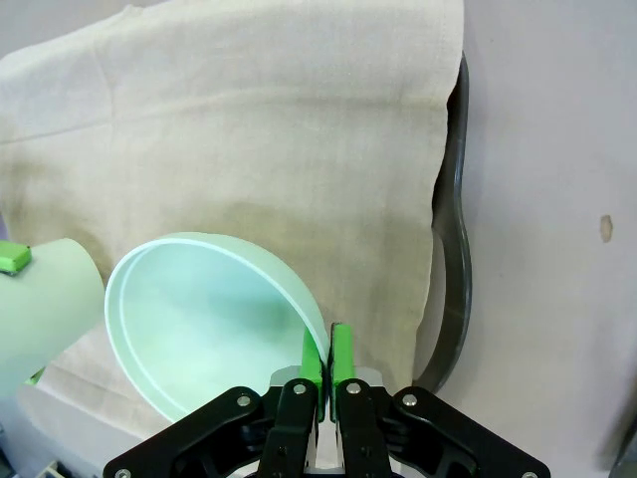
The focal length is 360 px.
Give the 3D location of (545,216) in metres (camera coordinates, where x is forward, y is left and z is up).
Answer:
(0.167, -0.121, 0.016)

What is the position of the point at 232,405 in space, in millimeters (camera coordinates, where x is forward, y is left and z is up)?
(98, 26, -47)

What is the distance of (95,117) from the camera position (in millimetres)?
200

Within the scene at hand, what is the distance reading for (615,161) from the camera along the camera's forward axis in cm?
14.9

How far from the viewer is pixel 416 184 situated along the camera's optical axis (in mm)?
163

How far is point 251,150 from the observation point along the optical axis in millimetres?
185

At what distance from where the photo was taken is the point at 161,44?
17.0 centimetres

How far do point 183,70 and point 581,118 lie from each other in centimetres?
22.0

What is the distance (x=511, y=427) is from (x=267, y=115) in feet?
0.822

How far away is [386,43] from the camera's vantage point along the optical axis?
0.145 metres

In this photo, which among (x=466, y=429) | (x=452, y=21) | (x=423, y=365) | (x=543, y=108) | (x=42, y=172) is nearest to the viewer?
(x=466, y=429)

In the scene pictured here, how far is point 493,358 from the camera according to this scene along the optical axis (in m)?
0.193

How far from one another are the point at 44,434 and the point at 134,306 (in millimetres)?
438

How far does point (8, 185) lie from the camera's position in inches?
8.98

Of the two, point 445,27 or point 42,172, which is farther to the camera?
point 42,172

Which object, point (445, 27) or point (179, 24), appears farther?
point (179, 24)

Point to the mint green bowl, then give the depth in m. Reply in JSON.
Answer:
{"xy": [199, 319], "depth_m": 0.174}

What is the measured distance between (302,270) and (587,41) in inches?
8.25
